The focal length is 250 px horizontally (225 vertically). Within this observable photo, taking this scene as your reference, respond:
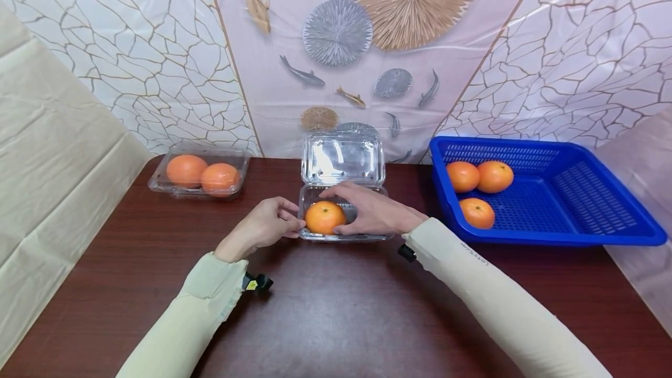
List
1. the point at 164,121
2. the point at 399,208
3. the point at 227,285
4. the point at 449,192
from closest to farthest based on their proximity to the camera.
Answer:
the point at 227,285 < the point at 399,208 < the point at 449,192 < the point at 164,121

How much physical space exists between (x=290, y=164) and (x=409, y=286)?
0.41 meters

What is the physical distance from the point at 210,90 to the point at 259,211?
267 millimetres

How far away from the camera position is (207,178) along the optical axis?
0.51 meters

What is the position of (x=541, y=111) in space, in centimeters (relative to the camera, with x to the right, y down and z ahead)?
(40.6, -16.4, 48.6)

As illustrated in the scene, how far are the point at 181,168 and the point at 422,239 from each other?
48.5cm

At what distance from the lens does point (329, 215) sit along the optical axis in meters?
0.45

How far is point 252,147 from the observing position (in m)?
0.60

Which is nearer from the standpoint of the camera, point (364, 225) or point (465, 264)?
point (465, 264)

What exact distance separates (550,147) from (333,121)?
484 millimetres

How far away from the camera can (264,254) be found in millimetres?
478

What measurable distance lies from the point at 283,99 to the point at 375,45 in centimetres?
19.4

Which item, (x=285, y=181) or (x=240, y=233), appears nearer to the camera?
(x=240, y=233)

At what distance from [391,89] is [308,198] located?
279 mm

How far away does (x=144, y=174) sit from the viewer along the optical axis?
1.955 feet

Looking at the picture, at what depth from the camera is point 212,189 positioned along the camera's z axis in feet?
1.65

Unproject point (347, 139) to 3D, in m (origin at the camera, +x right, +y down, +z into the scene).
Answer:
(0.037, -0.120, 0.562)

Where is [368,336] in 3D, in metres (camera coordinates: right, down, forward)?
(0.060, 0.255, 0.395)

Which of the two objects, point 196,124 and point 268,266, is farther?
point 196,124

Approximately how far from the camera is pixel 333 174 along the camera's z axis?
1.798 ft

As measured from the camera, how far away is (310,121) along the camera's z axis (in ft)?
1.74

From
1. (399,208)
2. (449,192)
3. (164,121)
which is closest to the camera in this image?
(399,208)

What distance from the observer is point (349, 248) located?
0.48 metres
